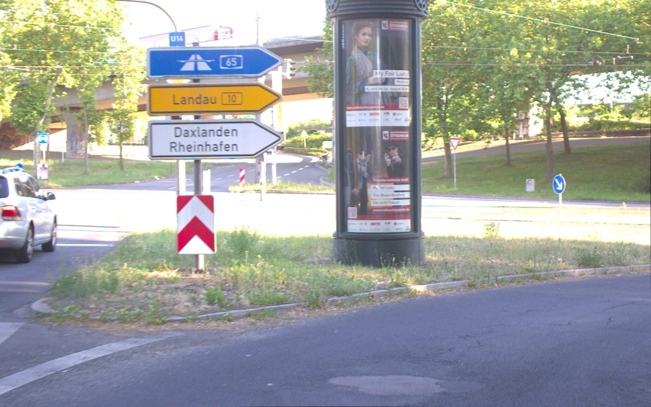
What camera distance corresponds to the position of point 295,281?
14.5 metres

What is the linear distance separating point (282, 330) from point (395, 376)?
286 cm

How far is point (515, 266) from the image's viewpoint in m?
19.4

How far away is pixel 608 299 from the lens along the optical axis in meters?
16.6

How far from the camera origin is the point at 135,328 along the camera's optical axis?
442 inches

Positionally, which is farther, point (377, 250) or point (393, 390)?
point (377, 250)

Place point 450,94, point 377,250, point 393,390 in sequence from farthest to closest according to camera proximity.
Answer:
point 450,94, point 377,250, point 393,390

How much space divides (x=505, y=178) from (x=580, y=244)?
47560 millimetres

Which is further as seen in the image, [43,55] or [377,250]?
[43,55]

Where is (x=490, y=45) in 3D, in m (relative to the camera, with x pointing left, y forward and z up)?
(-9.18, 63.67, 8.36)

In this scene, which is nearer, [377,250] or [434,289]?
[434,289]

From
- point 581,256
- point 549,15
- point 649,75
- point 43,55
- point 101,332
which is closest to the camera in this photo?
point 101,332

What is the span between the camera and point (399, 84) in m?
18.6

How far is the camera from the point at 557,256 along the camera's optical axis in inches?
868

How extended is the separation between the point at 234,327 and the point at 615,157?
69032mm

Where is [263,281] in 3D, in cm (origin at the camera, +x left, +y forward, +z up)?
(73, 1430, -101)

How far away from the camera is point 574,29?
2476 inches

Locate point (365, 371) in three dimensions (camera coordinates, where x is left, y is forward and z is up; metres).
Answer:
(-0.35, 9.73, -1.43)

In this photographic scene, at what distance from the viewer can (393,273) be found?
1708cm

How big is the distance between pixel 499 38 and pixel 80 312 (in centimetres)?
5353

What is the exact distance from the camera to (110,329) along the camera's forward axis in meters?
11.2

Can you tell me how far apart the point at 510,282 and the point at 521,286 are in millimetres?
331

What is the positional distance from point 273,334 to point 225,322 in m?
0.54
